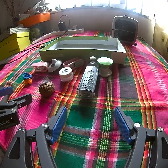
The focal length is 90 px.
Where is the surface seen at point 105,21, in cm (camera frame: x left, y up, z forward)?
(-16.2, 49.5, 53.4)

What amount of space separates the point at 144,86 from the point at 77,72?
0.149m

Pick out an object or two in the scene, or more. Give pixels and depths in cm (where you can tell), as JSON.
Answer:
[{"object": "grater", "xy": [88, 81], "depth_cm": 13.5}, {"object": "rounded gadget", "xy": [55, 63], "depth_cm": 18.8}, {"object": "knob-topped stand", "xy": [105, 66], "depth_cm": 16.2}, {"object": "open box", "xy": [83, 50], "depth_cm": 19.8}, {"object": "knotted cord toy", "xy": [27, 77]}, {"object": "small jar", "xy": [65, 74], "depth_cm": 15.8}]

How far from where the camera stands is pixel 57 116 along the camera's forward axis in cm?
9.0

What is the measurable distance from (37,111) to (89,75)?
109 mm

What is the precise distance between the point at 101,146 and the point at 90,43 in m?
0.333

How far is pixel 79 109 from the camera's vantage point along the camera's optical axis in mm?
125

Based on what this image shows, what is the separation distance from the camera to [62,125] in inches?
3.52

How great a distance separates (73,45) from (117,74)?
8.97 inches

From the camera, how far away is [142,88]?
5.77 inches

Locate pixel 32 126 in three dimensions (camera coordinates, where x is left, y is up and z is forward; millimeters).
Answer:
(82, -66, 105)

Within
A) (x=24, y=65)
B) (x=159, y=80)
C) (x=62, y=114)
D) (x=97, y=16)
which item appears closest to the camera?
(x=62, y=114)

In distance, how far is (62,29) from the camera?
20.15 inches

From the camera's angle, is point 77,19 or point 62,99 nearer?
point 62,99

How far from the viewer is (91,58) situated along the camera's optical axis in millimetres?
177

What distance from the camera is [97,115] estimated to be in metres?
0.117

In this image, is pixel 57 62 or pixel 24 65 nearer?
pixel 57 62

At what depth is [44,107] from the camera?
130 mm
